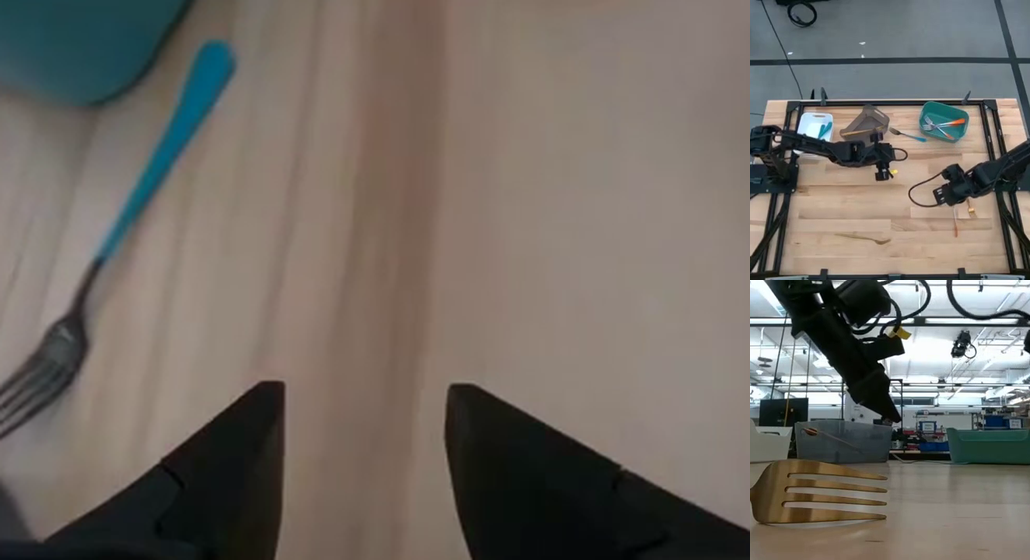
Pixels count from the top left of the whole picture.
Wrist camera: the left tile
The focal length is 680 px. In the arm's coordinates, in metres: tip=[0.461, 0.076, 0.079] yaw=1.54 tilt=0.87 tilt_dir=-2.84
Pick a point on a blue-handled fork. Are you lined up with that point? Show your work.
Blue-handled fork: at (92, 280)
Where the gripper would land if it went straight down: (467, 503)
Gap right in the image ≈ -0.123 m
Gap up in the image ≈ 0.083 m
Image right, in the arm's axes = (cos(yaw), sin(yaw)) = (cos(1.54), sin(1.54)) = (0.031, 1.000)
Image up, in the arm's axes = (-sin(yaw), cos(yaw)) = (-1.000, 0.031)
Move = gap right × image right + gap up × image up = -0.123 × (0.031, 1.000) + 0.083 × (-1.000, 0.031) = (-0.087, -0.120) m
Goal = tip + move = (0.461, 0.076) + (-0.087, -0.120) = (0.374, -0.044) m
Length of the move = √((-0.087)² + (-0.120)²) = 0.148 m
Lined up (within 0.02 m)? 0.148 ≥ 0.02, so no
